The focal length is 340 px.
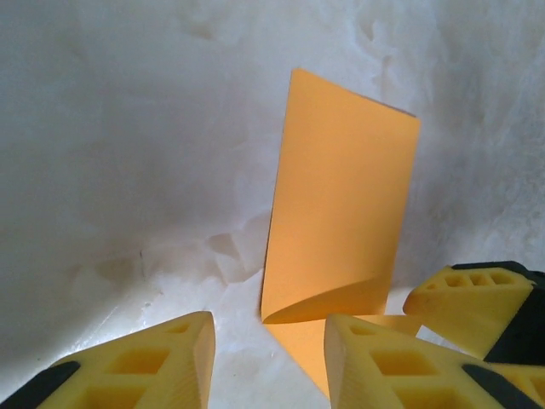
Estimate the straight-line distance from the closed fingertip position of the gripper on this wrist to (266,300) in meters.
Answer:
0.046

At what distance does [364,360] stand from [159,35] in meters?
0.098

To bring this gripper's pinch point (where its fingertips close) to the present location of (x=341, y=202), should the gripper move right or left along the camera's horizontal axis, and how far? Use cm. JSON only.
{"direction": "right", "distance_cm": 3.5}

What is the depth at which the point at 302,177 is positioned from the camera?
0.141 m

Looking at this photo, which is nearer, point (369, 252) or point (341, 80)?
point (341, 80)

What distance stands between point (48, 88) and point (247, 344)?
0.112 meters

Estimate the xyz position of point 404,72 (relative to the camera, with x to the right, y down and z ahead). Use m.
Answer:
(0.072, -0.071, 0.176)

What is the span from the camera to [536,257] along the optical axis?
45.1 cm

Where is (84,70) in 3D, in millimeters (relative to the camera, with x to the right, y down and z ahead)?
(-47, -35, 85)

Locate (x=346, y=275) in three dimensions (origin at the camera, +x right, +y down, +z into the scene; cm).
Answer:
(4.1, 3.5, 17.3)

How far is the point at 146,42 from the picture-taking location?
0.305 feet

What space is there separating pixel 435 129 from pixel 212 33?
6.32 inches

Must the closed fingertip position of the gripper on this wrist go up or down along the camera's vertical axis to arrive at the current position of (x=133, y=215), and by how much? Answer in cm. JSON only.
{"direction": "up", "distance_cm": 3.2}

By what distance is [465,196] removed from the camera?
25.7 centimetres

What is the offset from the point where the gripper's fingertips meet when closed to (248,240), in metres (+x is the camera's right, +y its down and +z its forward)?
(-0.008, -0.022, 0.035)

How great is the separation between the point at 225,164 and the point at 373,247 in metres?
0.108

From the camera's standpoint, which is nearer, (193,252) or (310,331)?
(193,252)

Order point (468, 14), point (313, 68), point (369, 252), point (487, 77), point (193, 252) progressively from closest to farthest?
point (193, 252) < point (313, 68) < point (369, 252) < point (468, 14) < point (487, 77)

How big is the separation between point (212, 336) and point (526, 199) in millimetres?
416

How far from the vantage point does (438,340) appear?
25.6 centimetres

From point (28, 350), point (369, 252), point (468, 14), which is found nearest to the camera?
point (28, 350)

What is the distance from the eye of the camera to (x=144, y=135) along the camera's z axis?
0.097 meters

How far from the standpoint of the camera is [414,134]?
0.192m

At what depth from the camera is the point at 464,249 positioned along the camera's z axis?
0.275m

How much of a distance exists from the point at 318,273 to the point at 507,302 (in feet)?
0.355

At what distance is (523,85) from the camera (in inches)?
11.77

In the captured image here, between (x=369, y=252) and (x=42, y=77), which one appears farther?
(x=369, y=252)
